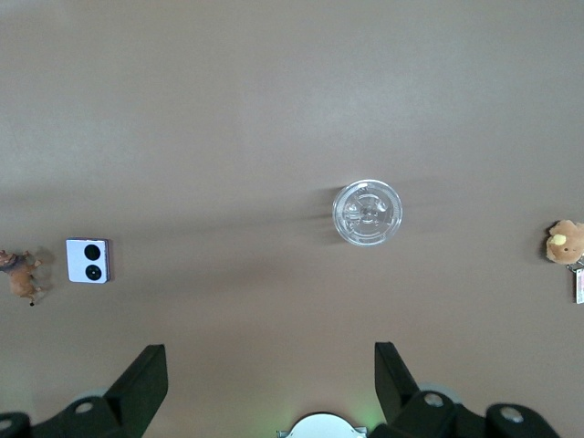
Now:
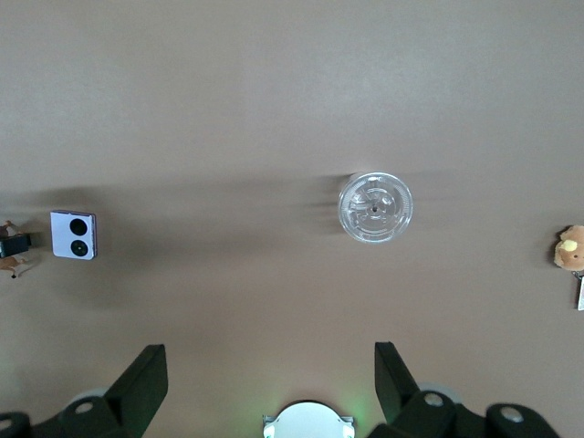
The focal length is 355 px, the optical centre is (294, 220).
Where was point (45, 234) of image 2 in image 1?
[61, 262]
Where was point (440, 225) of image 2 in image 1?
[433, 229]
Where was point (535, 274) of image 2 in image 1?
[530, 270]
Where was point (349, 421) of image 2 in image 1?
[362, 431]
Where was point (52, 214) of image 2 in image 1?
[68, 242]
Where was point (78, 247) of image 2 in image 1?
[92, 272]
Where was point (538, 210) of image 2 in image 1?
[525, 208]
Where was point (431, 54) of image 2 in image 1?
[409, 72]
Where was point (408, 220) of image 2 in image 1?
[399, 221]
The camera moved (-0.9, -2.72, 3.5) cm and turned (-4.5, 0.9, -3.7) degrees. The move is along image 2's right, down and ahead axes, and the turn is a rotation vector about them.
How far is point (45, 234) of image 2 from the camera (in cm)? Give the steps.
Same point in image 1: (61, 262)
Lens distortion: small
Without the rotation = (61, 262) rotated by (4.5, -0.9, 3.7) degrees = (53, 219)
Shift in y = 219 - 234 = -15 px
Pixels from centre = 219 - 220 = -1 px
Depth = (focal length * move down - pixels from centre * move ahead) / shift = (355 * (-2.72) - (-1) * 3.5) / (-15) = (-965.6 - (-3.5)) / (-15) = -962.1 / (-15) = 64.1 cm
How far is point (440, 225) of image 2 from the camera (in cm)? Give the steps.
Same point in image 1: (433, 229)
Lens distortion: small
Without the rotation = (433, 229) rotated by (4.5, -0.9, 3.7) degrees = (427, 210)
Shift in y = 210 - 225 = -15 px
Pixels from centre = 210 - 220 = -10 px
Depth = (focal length * move down - pixels from centre * move ahead) / shift = (355 * (-2.72) - (-10) * 3.5) / (-15) = (-965.6 - (-35)) / (-15) = -930.6 / (-15) = 62.0 cm
